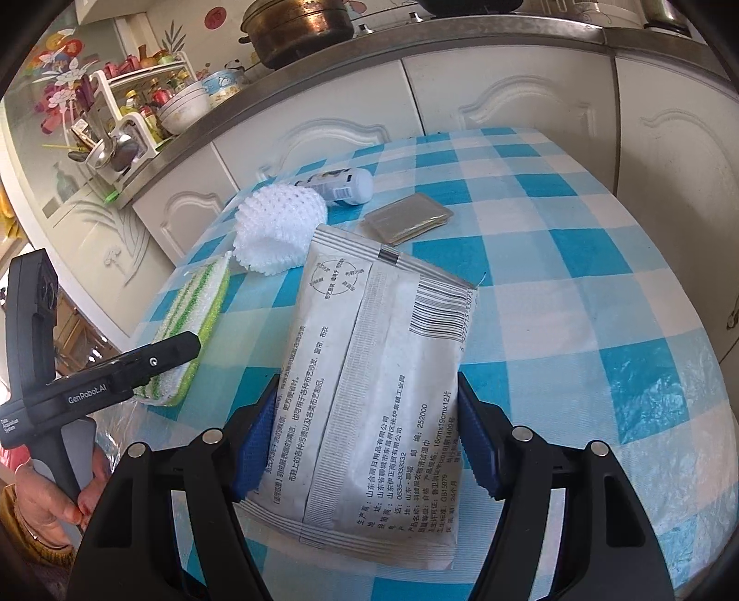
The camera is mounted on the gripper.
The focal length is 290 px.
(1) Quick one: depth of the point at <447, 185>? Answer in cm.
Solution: Along the camera's viewing axis, the point at <447, 185> is 28.1 centimeters out.
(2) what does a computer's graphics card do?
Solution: it handles the work of drawing images and video for the screen.
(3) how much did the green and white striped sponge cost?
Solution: can't tell from the photo.
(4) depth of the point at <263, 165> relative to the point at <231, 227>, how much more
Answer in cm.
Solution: The depth of the point at <263, 165> exceeds that of the point at <231, 227> by 10.9 centimeters.
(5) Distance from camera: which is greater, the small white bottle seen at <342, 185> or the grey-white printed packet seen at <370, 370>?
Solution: Seen from the camera, of the small white bottle seen at <342, 185> and the grey-white printed packet seen at <370, 370> the further one is the small white bottle.
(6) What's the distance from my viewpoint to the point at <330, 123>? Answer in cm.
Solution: The point at <330, 123> appears at a camera distance of 44.1 centimeters.
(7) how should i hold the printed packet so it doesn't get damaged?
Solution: grip it gently by both sides and don't squeeze too hard, since the soft wrapper could crumple or tear.
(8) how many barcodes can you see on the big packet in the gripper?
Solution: there's one barcode, near one corner of the packet.
